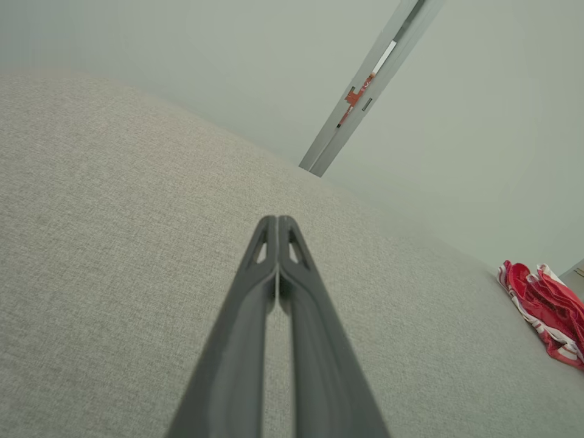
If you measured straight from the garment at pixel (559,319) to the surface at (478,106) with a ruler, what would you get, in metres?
About 0.52 m.

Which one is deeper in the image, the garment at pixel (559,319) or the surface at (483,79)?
The surface at (483,79).

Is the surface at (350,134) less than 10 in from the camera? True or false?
False.

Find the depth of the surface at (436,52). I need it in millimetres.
About 692 mm.

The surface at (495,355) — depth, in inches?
About 15 in.

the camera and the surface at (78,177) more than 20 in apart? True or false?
False.

